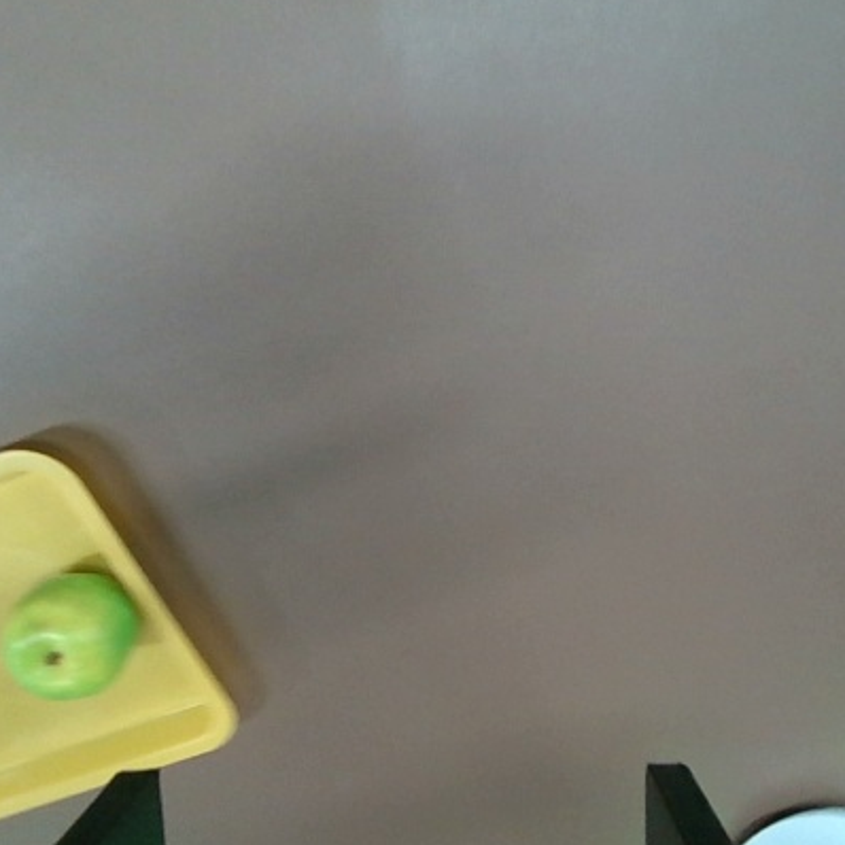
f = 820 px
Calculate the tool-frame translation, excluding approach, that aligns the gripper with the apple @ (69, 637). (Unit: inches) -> 9.2 in left, 3.1 in down
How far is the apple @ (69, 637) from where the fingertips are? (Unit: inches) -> approximately 16.8 in
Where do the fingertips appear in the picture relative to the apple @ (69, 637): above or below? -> below
